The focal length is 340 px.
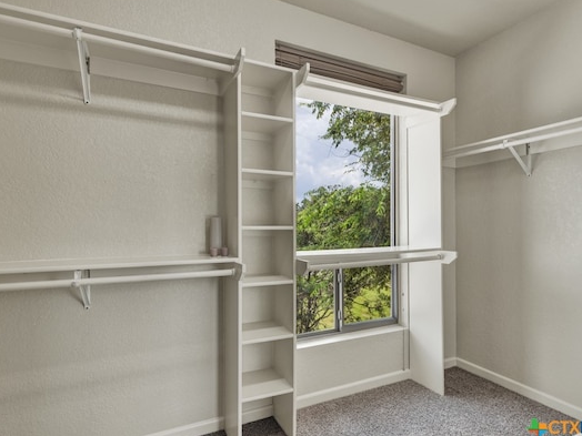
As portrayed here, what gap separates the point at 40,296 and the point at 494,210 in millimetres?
2926

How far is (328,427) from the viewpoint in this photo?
2.02 metres

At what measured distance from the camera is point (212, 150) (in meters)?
1.92

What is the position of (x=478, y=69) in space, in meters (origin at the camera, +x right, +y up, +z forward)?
(1.46, 1.17, 2.74)

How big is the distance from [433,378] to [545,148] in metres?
1.72

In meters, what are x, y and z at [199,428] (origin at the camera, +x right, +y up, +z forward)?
(-0.52, -1.19, 1.88)

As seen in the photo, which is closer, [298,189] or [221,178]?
[221,178]

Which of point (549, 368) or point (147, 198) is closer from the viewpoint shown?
point (147, 198)

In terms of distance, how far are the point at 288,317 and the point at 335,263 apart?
418 mm

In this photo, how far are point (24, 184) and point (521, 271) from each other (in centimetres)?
304

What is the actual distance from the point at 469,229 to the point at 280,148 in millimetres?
1750

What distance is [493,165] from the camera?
2606 millimetres

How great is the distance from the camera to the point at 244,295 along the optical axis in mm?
2022

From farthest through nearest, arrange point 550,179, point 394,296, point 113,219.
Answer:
point 394,296, point 550,179, point 113,219

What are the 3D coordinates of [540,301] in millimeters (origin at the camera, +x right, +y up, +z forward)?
(1652, -554, 2359)

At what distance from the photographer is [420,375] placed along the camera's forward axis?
2567 mm

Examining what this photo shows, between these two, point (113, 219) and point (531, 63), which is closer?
point (113, 219)

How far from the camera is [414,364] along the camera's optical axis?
2.61 metres

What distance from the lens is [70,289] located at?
5.23 ft

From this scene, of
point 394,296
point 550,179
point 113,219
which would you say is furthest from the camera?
point 394,296

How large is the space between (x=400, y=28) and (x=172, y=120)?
1.78 m

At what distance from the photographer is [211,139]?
1.92 meters

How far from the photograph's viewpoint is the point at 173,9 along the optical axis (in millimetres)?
1826
